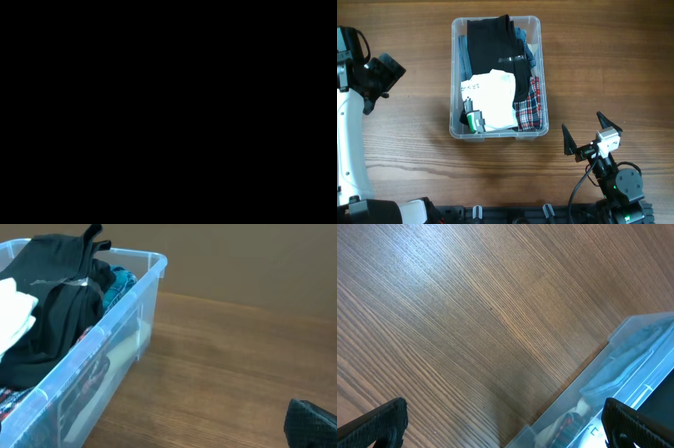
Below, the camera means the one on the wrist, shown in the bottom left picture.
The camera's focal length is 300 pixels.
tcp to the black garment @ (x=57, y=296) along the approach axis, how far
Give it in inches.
Around 8.8 inches
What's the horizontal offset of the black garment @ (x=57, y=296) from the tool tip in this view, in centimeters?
Left 10.1 centimeters
